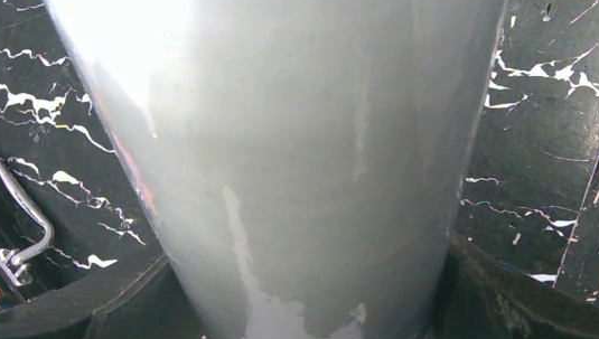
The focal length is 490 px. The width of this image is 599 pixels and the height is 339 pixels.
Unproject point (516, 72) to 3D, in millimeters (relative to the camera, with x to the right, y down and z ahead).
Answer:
(122, -55, 266)

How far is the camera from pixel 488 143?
0.28m

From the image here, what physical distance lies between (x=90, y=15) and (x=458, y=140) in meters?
0.05

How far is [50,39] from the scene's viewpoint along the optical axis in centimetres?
39.1

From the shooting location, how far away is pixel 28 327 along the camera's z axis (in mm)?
67

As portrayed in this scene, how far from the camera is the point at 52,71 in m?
0.39

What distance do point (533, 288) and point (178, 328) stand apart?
0.254ft

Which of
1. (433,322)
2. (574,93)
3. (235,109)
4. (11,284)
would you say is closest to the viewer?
(235,109)

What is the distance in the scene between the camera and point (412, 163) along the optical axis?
6.7cm

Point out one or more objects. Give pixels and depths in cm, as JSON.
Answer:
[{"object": "tube", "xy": [307, 120], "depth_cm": 5.8}]

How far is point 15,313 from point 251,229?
0.04 metres

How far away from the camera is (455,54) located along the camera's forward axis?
0.194 ft

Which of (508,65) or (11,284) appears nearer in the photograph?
(508,65)

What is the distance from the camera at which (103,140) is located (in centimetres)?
38.1

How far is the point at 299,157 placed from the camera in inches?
2.40

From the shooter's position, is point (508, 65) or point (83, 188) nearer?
point (508, 65)

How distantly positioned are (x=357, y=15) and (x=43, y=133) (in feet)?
1.36

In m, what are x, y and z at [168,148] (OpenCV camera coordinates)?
(-0.017, -0.003, 0.066)
